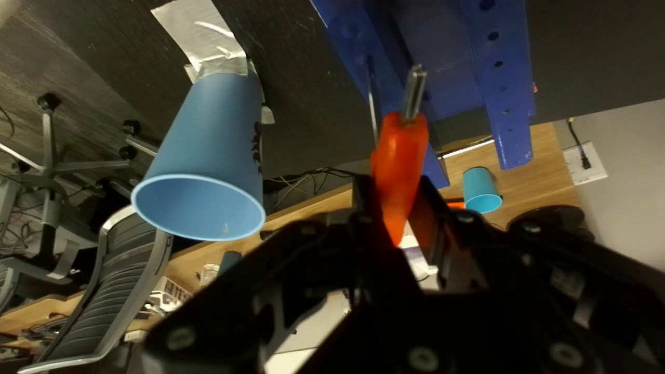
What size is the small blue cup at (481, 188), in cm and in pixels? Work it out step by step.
True size ≈ 9.9 cm
Endpoints: (478, 167), (485, 212)
Size in pixels = √((485 - 478)² + (212 - 167)²) = 46 px
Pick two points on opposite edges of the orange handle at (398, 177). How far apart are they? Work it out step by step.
True size ≈ 1.9 cm
Endpoints: (371, 171), (419, 182)
Size in pixels = √((419 - 371)² + (182 - 171)²) = 49 px
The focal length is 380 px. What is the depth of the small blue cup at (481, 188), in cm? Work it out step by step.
Distance = focal length × true size / size in pixels = 380 × 9.9 / 46 = 81.8 cm
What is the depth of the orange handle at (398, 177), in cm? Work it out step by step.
Distance = focal length × true size / size in pixels = 380 × 1.9 / 49 = 14.7 cm
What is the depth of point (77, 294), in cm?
163.9
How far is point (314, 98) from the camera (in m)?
0.355
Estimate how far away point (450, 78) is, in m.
0.332
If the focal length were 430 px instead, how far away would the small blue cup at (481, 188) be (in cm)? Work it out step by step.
Distance = focal length × true size / size in pixels = 430 × 9.9 / 46 = 92.5 cm
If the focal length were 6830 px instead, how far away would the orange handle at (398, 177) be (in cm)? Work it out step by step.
Distance = focal length × true size / size in pixels = 6830 × 1.9 / 49 = 264.8 cm
